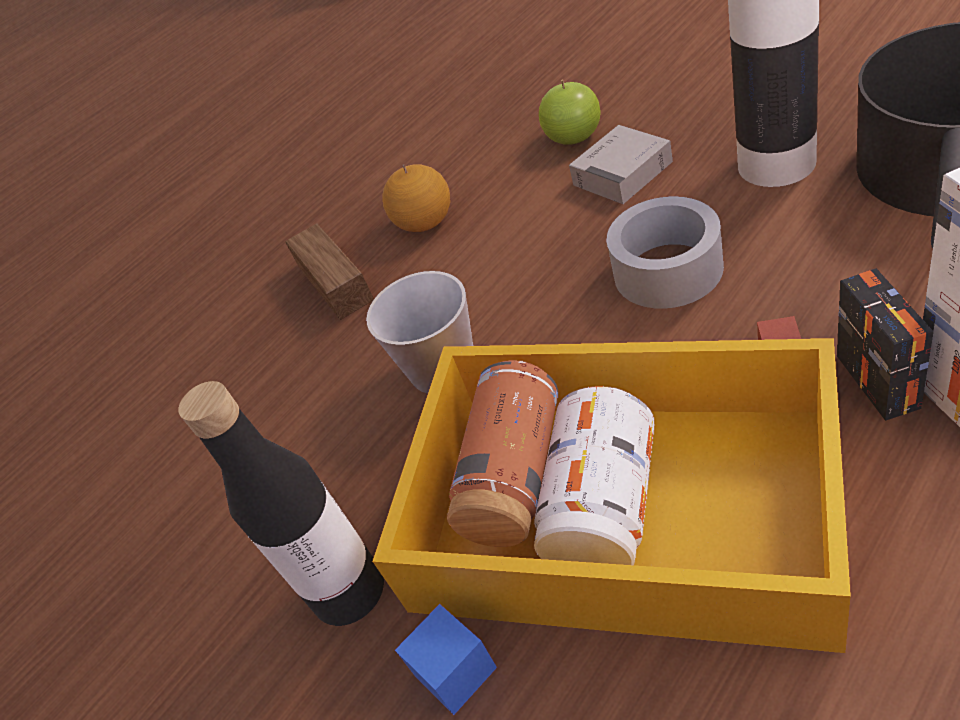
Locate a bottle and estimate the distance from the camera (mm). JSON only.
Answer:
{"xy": [285, 510], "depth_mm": 542}

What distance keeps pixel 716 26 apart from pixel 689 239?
427mm

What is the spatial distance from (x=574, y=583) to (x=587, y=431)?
0.112 meters

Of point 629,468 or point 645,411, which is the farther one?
point 645,411

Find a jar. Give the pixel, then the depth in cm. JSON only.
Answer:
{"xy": [595, 478], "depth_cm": 57.7}

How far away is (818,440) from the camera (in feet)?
2.088

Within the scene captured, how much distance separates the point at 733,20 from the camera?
29.66 inches

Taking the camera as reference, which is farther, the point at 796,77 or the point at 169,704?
the point at 796,77

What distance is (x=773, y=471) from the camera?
629 mm

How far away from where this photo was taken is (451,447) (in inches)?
27.29

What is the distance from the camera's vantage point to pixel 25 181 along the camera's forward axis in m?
1.327

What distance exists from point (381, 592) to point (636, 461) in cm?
22.0

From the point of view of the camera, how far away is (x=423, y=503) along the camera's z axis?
63.8 centimetres

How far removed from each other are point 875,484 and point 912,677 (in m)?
0.139

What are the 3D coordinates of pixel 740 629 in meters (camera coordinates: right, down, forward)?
(0.165, 0.171, 0.538)

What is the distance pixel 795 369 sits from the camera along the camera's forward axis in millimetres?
623

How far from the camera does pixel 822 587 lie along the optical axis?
0.487 m

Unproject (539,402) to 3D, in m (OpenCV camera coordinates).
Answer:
(0.044, 0.031, 0.630)

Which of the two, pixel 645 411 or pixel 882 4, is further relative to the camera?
pixel 882 4
